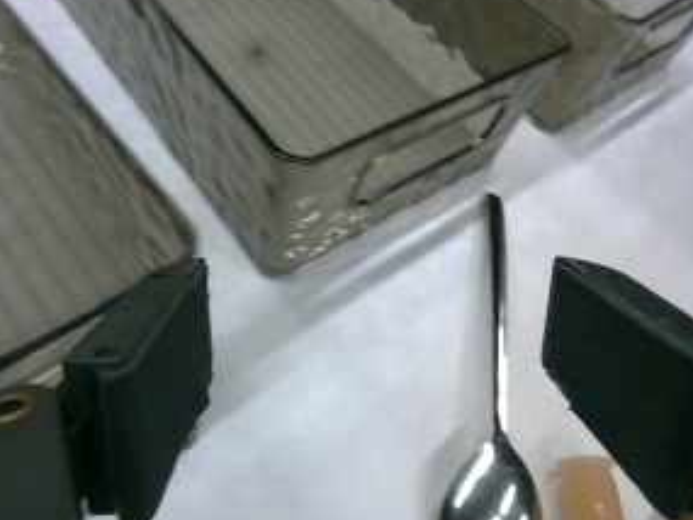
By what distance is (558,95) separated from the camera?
29.8 cm

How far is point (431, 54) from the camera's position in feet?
0.968

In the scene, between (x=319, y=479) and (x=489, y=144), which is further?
(x=489, y=144)

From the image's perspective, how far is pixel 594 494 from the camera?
0.188 metres

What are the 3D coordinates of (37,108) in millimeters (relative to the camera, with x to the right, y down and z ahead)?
(-131, -64, 219)

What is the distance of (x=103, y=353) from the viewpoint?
0.069 metres

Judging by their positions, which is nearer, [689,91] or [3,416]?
[3,416]

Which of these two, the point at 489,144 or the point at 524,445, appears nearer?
the point at 524,445

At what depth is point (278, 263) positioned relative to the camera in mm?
216

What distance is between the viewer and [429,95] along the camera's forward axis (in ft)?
1.011

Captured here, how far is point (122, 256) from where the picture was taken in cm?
21.4

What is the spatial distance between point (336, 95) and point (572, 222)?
0.144 m

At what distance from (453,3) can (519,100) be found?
7.2 centimetres

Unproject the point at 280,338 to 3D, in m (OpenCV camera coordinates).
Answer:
(-0.026, 0.032, 0.213)

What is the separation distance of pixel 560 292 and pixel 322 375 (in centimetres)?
12.8

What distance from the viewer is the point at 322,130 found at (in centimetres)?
27.6

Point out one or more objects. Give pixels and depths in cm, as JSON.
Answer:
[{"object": "metal spoon", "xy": [489, 450], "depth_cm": 20.0}]

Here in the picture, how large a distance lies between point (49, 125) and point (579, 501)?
252mm
